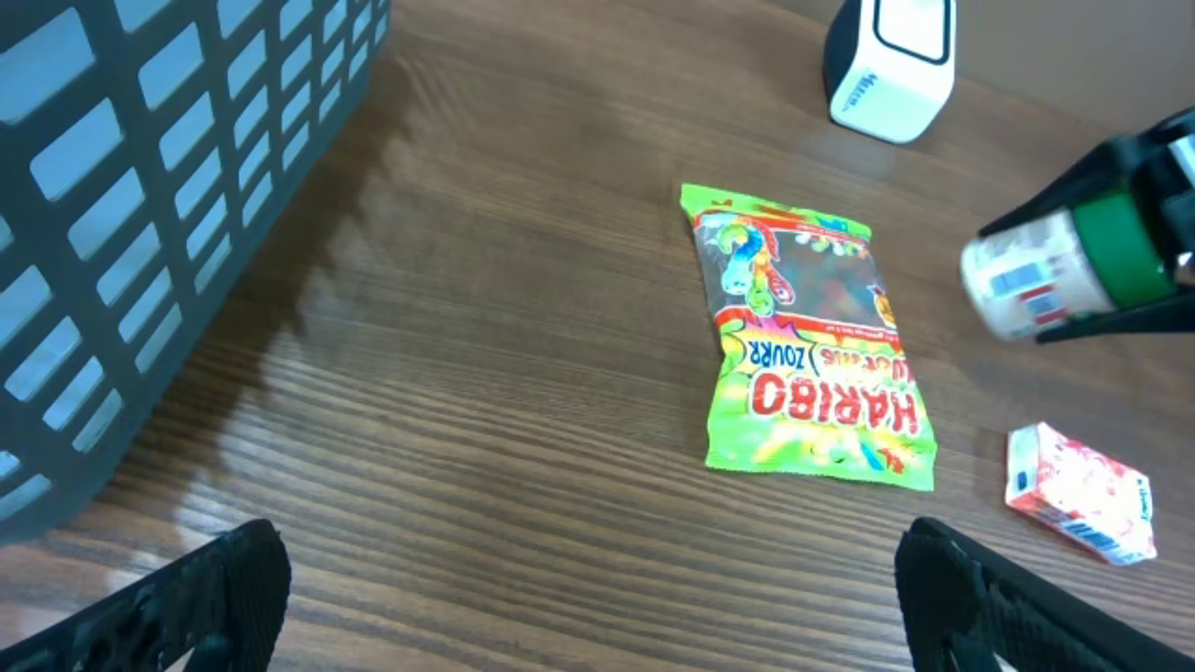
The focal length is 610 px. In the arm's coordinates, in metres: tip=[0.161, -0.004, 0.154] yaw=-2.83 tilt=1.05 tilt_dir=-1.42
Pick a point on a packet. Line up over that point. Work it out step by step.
Packet: at (818, 407)
Going straight down, the gripper lands at: (473, 653)
Gap right in the image ≈ 0.163 m
Gap up in the image ≈ 0.119 m
Image right, in the arm's axes = (cos(yaw), sin(yaw)) = (cos(-2.83), sin(-2.83)) = (-0.952, -0.307)
Image up, in the arm's axes = (-sin(yaw), cos(yaw)) = (0.307, -0.952)
Move = gap right * image right + gap up * image up = 0.163 * (-0.952, -0.307) + 0.119 * (0.307, -0.952) = (-0.119, -0.163) m
Target = tip + move = (0.161, -0.004) + (-0.119, -0.163) = (0.042, -0.167) m
Distance to move = sqrt((-0.119)^2 + (-0.163)^2) = 0.202 m
Lined up to begin with (within 0.02 m)? 0.202 >= 0.02, so no
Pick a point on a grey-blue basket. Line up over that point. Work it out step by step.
Grey-blue basket: at (180, 101)
Going straight down, the gripper lands at: (473, 653)
Gap right in the image ≈ -0.113 m
Gap up in the image ≈ 0.126 m
Image right, in the arm's axes = (cos(yaw), sin(yaw)) = (cos(-2.83), sin(-2.83)) = (-0.952, -0.307)
Image up, in the arm's axes = (-sin(yaw), cos(yaw)) = (0.307, -0.952)
Move = gap right * image right + gap up * image up = -0.113 * (-0.952, -0.307) + 0.126 * (0.307, -0.952) = (0.146, -0.085) m
Target = tip + move = (0.161, -0.004) + (0.146, -0.085) = (0.307, -0.089) m
Distance to move = sqrt(0.146^2 + (-0.085)^2) = 0.169 m
Lined up to begin with (within 0.02 m)? 0.169 >= 0.02, so no
